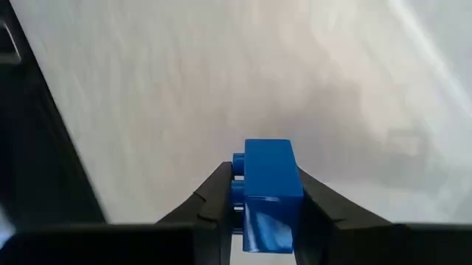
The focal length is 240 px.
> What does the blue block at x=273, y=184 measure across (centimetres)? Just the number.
1.8
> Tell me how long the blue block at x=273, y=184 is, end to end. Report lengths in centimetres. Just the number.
4.1
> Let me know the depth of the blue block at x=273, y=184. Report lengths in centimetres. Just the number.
7.8
